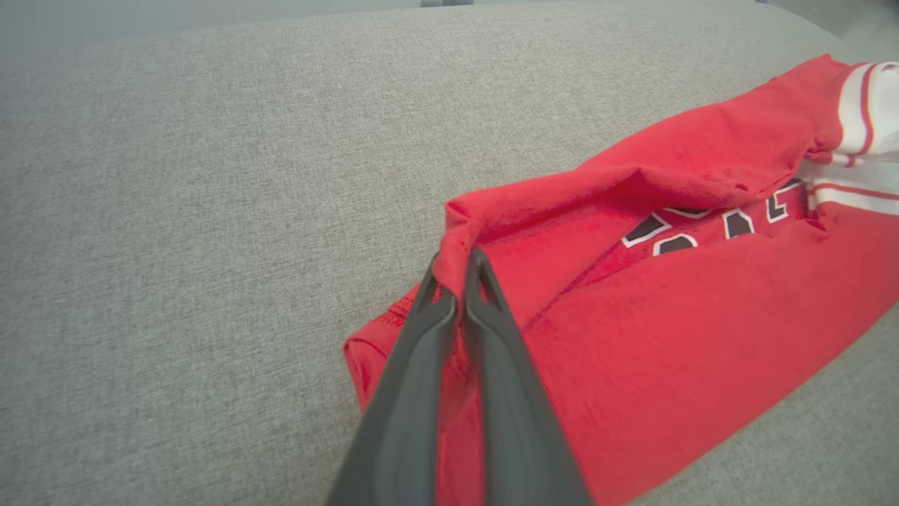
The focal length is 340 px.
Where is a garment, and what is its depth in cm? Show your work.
Position in the image: (694, 257)
Opposite edges: (650, 126), (761, 412)
Size in pixels = sqrt((761 - 650)**2 + (412 - 126)**2) = 307 px
Physical size ~ 15.6 cm
Depth = focal length * physical size / size in pixels = 340 * 15.6 / 307 = 17.3 cm
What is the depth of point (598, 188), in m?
0.16
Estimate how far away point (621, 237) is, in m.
0.17
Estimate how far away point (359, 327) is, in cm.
13.6
